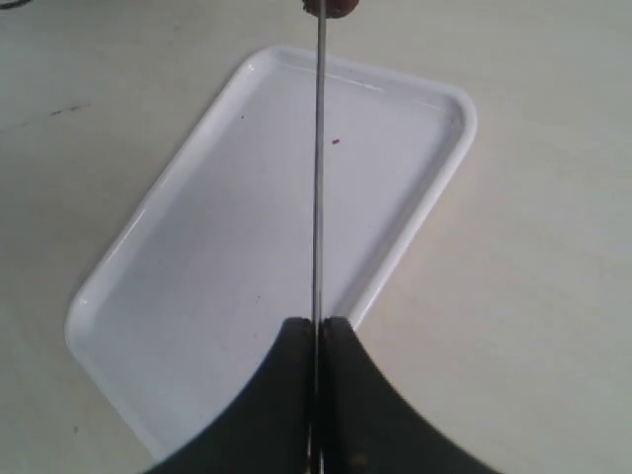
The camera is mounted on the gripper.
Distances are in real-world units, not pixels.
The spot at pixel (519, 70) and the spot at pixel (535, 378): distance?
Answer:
They're about 0.165m apart.
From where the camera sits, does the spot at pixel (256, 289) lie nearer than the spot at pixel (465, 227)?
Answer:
no
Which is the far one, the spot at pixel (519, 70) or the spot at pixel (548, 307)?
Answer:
The spot at pixel (519, 70), I'd say.
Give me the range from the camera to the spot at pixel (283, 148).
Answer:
I'd say 0.330m.
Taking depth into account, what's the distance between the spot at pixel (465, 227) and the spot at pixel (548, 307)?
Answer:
It comes to 0.054m.
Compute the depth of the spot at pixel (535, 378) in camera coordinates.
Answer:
Somewhere near 0.211m.
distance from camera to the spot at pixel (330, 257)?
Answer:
0.280m.
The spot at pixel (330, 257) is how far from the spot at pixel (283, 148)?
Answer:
Somewhere around 0.091m.
